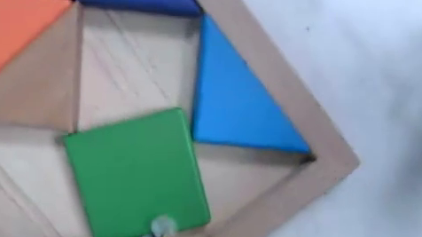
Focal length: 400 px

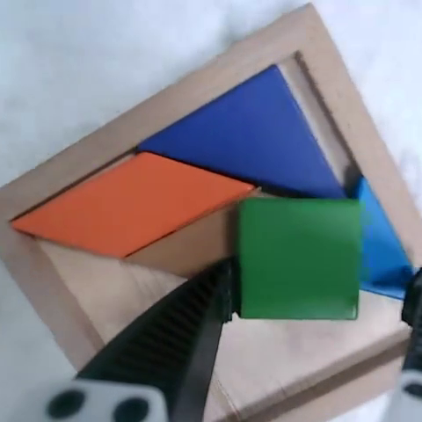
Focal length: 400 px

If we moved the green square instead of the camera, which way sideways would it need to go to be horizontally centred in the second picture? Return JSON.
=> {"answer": "left"}
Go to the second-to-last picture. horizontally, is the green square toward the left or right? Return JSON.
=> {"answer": "left"}
